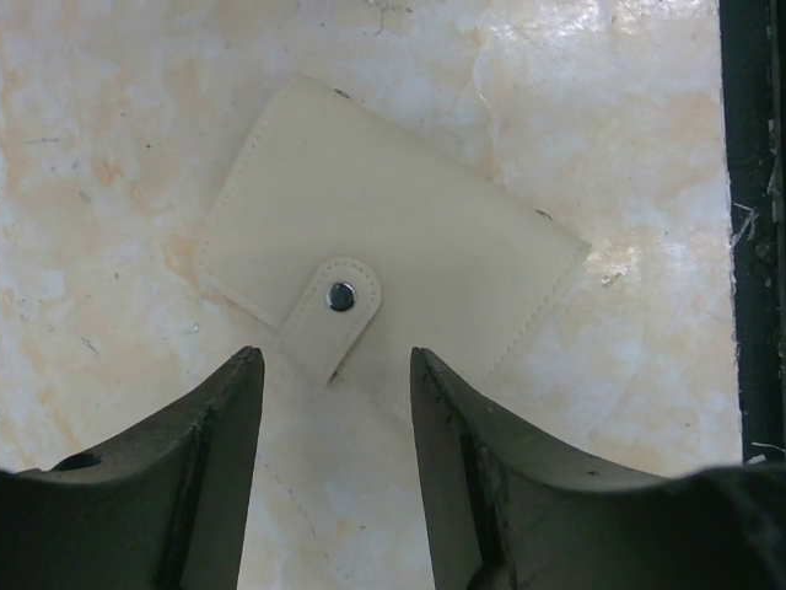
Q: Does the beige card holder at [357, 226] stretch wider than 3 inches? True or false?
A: True
